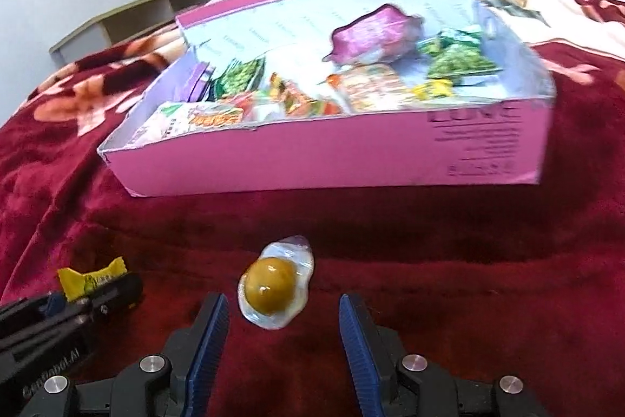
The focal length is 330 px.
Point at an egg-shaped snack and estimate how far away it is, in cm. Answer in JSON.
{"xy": [274, 286], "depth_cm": 14.8}
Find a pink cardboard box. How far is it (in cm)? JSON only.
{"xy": [494, 142], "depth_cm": 12.9}
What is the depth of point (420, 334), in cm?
12.1
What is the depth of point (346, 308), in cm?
10.5
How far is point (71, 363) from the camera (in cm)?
10.2
